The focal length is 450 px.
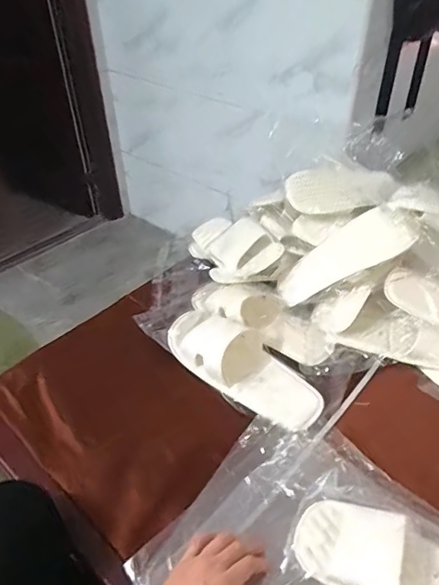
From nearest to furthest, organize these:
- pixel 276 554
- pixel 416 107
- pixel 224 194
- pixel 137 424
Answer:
pixel 276 554, pixel 137 424, pixel 416 107, pixel 224 194

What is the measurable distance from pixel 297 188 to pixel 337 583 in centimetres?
67.7

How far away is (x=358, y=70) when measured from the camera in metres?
1.363

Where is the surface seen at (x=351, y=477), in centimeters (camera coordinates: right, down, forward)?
(17.3, 24.2, 58.3)

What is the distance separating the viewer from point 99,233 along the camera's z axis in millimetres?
2533

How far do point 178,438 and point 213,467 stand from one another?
0.217ft

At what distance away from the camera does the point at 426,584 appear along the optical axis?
48.3cm

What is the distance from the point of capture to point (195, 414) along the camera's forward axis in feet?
2.213

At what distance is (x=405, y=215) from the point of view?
739mm

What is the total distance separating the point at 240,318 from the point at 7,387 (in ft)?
1.269

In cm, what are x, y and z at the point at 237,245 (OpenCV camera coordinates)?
(3.6, -9.2, 87.6)

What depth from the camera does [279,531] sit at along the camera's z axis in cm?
54.0

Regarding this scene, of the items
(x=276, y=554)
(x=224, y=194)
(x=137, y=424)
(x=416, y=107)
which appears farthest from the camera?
(x=224, y=194)

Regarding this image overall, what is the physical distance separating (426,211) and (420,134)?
1.288 meters

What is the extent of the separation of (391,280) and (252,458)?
15.12 inches

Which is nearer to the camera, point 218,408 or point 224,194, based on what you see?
point 218,408

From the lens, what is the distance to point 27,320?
1937 mm

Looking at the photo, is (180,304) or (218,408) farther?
(180,304)

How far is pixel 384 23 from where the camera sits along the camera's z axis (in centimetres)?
132.3

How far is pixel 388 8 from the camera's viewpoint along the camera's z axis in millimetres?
1302

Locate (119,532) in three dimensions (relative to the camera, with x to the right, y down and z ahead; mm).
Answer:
(-130, 310, 586)

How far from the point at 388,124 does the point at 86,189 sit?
1705mm

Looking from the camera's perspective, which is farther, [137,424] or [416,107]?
[416,107]
